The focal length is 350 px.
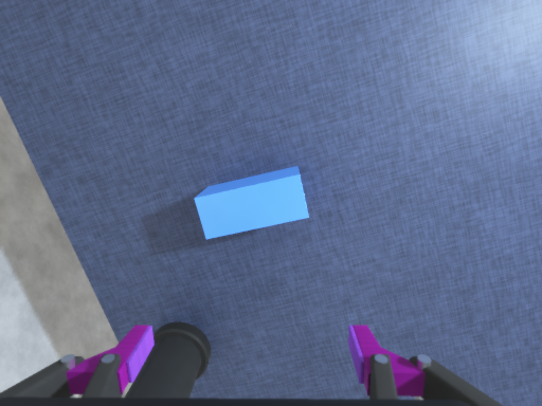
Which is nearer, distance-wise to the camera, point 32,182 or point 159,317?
point 159,317

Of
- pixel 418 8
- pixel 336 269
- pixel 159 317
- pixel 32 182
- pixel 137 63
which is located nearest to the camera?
pixel 418 8

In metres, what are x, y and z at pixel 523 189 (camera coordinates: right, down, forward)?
(0.312, -0.016, 0.430)

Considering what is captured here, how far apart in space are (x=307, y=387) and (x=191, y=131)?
1.316 feet

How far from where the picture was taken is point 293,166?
437 millimetres

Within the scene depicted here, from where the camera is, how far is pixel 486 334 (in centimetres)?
47.8

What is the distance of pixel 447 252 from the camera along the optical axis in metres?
0.453

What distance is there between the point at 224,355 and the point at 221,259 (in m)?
0.151

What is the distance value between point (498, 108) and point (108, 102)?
1.539ft

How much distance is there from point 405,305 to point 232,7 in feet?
1.429

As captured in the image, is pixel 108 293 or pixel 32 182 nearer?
pixel 108 293

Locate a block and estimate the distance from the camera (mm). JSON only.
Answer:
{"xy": [252, 203], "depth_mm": 379}

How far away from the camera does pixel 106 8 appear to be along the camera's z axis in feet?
1.329

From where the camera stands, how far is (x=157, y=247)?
473 mm

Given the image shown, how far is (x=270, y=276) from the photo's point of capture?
474mm

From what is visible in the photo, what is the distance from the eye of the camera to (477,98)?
0.408m

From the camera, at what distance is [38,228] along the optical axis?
0.744 meters

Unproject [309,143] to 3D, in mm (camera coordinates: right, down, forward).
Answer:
(48, -74, 429)
